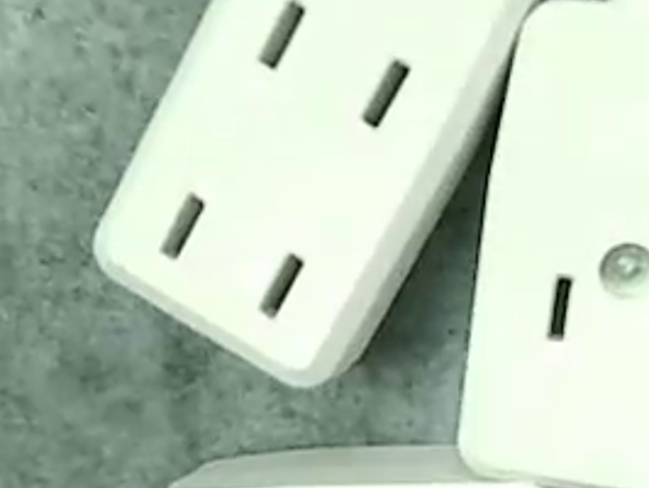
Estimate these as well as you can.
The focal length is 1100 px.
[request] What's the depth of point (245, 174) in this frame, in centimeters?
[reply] approximately 10.9 centimeters
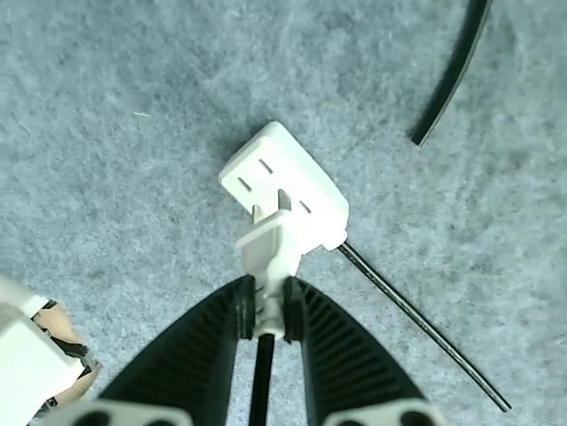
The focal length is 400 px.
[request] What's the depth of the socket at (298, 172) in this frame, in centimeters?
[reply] approximately 14.5 centimeters
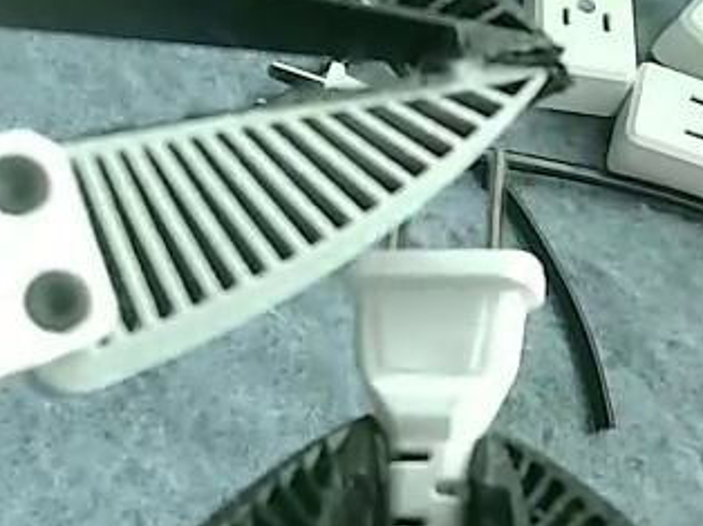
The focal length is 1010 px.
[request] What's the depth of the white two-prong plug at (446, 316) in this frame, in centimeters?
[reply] approximately 11.7 centimeters
